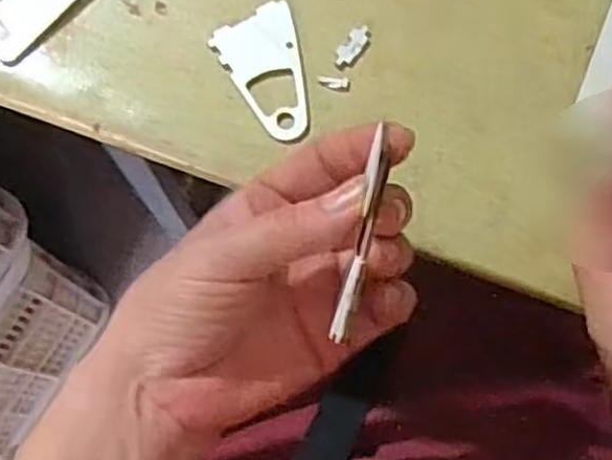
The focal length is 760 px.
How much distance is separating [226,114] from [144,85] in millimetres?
45

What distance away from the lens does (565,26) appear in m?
0.408

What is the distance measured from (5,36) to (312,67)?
0.157m

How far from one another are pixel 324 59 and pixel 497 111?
0.093 meters

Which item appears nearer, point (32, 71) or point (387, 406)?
point (32, 71)

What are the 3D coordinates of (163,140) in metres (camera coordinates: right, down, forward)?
(-0.071, -0.044, 0.388)

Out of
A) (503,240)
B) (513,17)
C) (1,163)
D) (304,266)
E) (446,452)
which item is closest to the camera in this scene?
(304,266)

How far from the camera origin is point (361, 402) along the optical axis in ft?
1.679

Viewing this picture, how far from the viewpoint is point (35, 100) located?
394 millimetres

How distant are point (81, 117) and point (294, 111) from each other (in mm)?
107

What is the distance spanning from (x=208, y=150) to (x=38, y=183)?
73.2 cm

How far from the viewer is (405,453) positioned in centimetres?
49.8

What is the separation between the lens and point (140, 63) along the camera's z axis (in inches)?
15.82

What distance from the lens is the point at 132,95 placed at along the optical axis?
39.6 cm

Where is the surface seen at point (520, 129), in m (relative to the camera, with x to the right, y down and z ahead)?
(0.110, -0.051, 0.389)

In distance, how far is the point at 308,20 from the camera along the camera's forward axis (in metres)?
0.408

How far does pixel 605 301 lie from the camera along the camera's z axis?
0.299 m

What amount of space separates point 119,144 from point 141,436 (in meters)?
0.158

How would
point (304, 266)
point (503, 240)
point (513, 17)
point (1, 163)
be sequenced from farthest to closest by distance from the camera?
point (1, 163) → point (513, 17) → point (503, 240) → point (304, 266)

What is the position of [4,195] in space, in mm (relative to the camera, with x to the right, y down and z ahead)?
(-314, -35, 815)

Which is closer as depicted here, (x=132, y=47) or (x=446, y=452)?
(x=132, y=47)

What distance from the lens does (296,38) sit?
0.405m

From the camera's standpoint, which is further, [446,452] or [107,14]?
[446,452]
